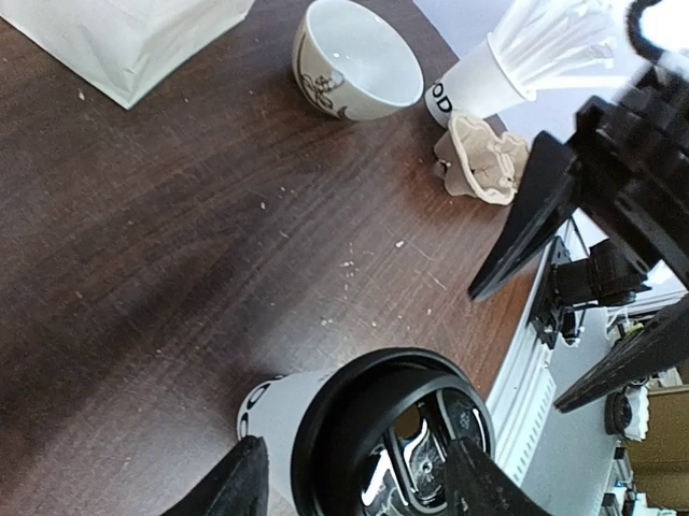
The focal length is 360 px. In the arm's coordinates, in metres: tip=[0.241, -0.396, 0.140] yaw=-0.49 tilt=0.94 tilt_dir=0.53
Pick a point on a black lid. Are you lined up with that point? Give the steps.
Black lid: pixel (393, 430)
Spot straight below the gripper: (340, 451)
Error right in the image ≈ 0.016 m
Error up in the image ≈ 0.006 m
Image right, in the arm's axes = (cos(yaw), sin(yaw)) = (cos(-0.49), sin(-0.49)) = (0.882, -0.471)
Image up, in the arm's axes = (-sin(yaw), cos(yaw)) = (0.471, 0.882)
Move = error right · image right + error up · image up = 0.016 · (0.882, -0.471) + 0.006 · (0.471, 0.882) = (0.017, -0.002) m
Goal = tip + move = (0.241, -0.396) + (0.017, -0.002) = (0.258, -0.398) m
Distance to move = √(0.017² + (-0.002)²) = 0.017 m
Lined up (within 0.02 m)? 0.017 < 0.02, so yes
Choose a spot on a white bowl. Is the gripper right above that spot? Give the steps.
White bowl: pixel (355, 65)
Spot straight below the gripper: (340, 451)
Error right in the image ≈ 0.066 m
Error up in the image ≈ 0.297 m
Image right, in the arm's axes = (cos(yaw), sin(yaw)) = (cos(-0.49), sin(-0.49)) = (0.882, -0.471)
Image up, in the arm's axes = (-sin(yaw), cos(yaw)) = (0.471, 0.882)
Move = error right · image right + error up · image up = 0.066 · (0.882, -0.471) + 0.297 · (0.471, 0.882) = (0.198, 0.231) m
Goal = tip + move = (0.241, -0.396) + (0.198, 0.231) = (0.439, -0.165) m
Distance to move = √(0.198² + 0.231²) = 0.304 m
Lined up (within 0.02 m)? 0.304 ≥ 0.02, so no
